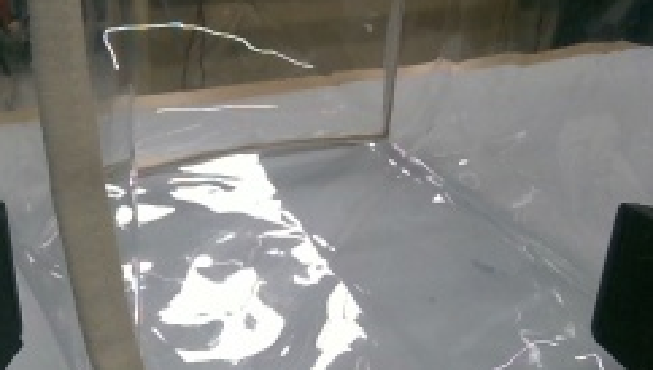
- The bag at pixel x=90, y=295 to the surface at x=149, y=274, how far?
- about 0.136 meters
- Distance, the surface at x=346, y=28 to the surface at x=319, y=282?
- about 0.291 meters
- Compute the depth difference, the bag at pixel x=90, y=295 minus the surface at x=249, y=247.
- about -0.156 meters
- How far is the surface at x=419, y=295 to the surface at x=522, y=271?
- about 0.053 meters
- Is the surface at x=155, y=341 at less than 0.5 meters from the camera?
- yes
